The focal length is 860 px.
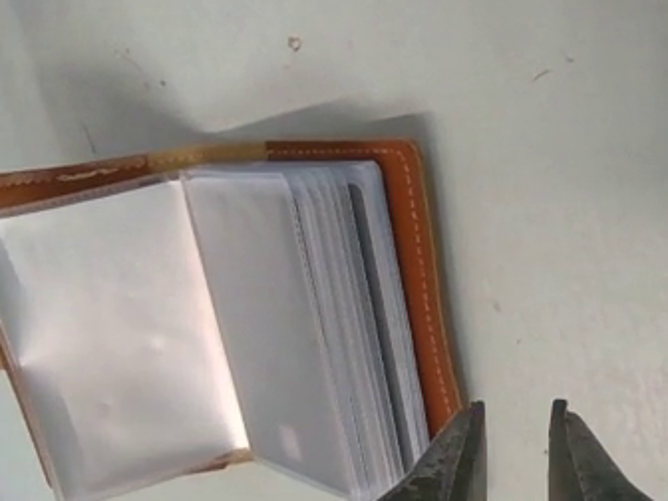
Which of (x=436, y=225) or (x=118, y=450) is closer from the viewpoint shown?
(x=436, y=225)

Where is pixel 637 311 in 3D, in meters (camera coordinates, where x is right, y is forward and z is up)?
(0.069, 0.188, -0.014)

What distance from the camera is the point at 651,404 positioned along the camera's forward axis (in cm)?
19.1

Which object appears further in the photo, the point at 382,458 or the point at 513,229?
the point at 382,458

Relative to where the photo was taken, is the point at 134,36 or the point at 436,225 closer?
the point at 436,225

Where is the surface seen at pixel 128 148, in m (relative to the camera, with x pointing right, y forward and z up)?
(-0.063, 0.300, 0.032)

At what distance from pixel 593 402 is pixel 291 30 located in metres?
0.12

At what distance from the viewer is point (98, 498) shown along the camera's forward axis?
0.887ft

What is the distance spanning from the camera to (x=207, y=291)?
10.65 inches

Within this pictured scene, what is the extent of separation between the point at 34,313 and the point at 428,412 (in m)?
0.11

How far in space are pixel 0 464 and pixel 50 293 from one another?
0.783 ft

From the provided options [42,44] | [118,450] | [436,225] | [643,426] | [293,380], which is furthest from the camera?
[42,44]

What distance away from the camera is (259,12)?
243 millimetres

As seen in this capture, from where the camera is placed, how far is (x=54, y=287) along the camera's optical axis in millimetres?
251

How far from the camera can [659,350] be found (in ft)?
0.61

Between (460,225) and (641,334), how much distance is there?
0.176ft

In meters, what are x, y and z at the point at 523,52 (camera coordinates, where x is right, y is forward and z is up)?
(0.042, 0.191, 0.044)

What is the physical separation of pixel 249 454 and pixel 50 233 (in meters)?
0.09

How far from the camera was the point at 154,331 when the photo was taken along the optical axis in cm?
26.6

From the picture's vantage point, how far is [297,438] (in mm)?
253

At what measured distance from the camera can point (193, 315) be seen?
27.0cm

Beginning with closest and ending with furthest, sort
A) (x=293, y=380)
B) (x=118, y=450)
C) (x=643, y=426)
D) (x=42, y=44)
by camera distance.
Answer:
(x=643, y=426) → (x=293, y=380) → (x=118, y=450) → (x=42, y=44)
